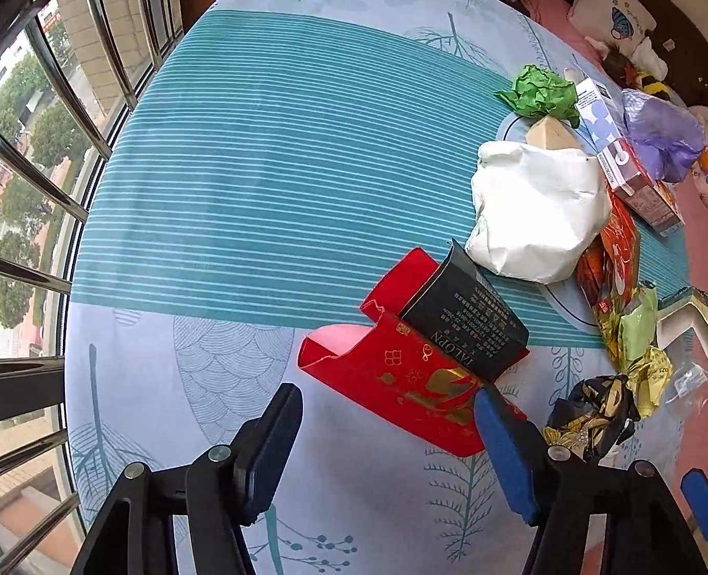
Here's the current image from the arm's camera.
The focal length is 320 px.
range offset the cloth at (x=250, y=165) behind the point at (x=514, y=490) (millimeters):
89
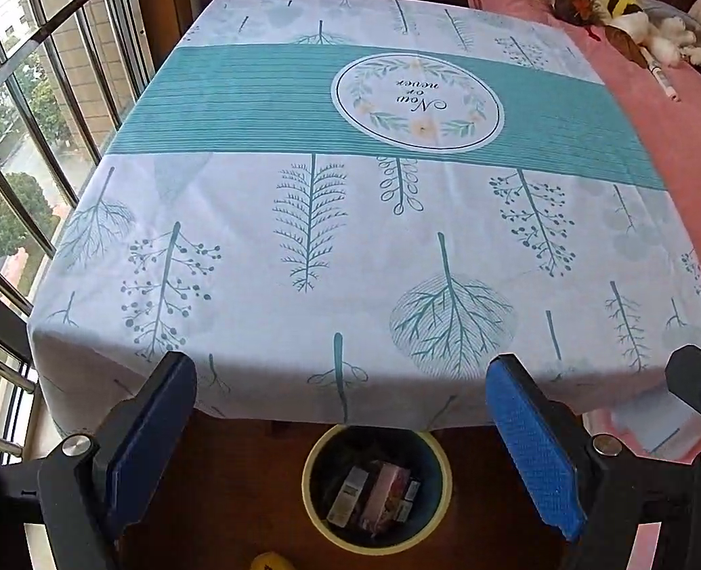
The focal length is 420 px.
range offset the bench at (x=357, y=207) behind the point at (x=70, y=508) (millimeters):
300
